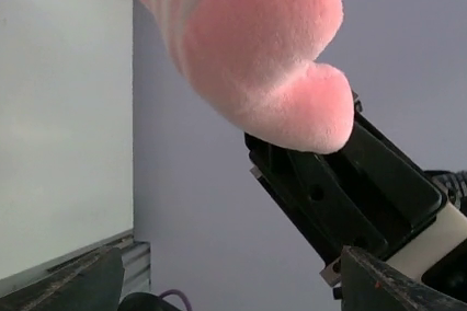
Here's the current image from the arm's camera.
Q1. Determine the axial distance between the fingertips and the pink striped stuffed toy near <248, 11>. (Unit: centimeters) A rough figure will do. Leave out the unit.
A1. 5

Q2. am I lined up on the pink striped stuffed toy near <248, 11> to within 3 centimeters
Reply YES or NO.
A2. NO

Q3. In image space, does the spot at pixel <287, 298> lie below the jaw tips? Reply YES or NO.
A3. YES

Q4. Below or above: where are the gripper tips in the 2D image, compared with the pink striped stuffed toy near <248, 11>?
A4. below

